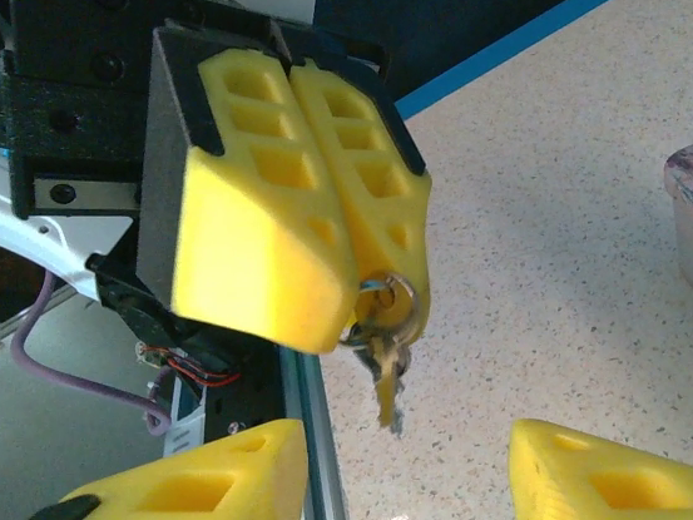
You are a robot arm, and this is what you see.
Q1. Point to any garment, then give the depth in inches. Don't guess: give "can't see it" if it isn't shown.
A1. can't see it

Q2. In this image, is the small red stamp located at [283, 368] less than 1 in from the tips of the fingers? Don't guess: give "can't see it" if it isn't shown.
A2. can't see it

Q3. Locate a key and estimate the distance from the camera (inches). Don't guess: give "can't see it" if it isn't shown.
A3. [387, 382], 4 in

